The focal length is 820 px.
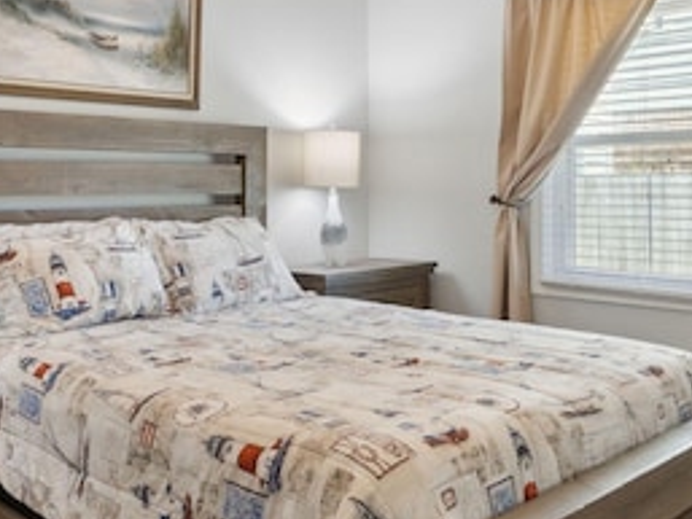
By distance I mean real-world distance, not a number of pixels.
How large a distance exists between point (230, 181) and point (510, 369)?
1981mm

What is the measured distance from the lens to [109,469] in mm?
1877

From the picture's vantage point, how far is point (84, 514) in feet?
6.33

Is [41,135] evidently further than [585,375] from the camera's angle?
Yes

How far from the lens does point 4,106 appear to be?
3079 millimetres

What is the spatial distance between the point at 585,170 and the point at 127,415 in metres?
2.62

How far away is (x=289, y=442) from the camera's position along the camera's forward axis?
1579mm

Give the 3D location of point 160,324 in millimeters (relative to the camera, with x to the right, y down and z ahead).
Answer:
(-643, 217, 2783)

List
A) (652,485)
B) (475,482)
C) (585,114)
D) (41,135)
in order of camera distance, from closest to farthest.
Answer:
(475,482), (652,485), (41,135), (585,114)

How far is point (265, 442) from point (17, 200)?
6.41 feet

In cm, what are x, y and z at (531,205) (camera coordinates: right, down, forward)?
(86, -26, 391)

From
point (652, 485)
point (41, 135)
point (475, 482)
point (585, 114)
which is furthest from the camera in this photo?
point (585, 114)

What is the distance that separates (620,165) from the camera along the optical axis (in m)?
3.69

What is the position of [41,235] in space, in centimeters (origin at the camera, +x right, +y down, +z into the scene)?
(-110, -9, 287)

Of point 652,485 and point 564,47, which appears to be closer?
point 652,485

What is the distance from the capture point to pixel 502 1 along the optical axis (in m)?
3.95

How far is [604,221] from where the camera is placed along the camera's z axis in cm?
376

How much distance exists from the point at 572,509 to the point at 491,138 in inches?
104

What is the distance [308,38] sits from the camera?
4.22m

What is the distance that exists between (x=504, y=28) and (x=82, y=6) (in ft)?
6.45

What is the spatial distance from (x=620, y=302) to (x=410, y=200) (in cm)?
123

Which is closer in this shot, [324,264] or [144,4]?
[144,4]

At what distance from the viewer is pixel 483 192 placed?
4.10 metres
